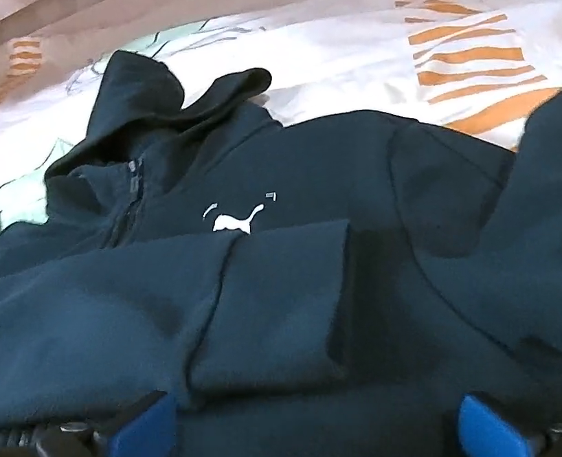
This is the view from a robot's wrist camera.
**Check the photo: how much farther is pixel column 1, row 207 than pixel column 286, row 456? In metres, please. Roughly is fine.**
0.33

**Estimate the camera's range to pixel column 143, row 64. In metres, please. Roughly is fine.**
0.44

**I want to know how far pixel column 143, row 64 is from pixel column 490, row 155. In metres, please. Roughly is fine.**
0.32

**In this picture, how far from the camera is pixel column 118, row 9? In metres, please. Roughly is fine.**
1.04

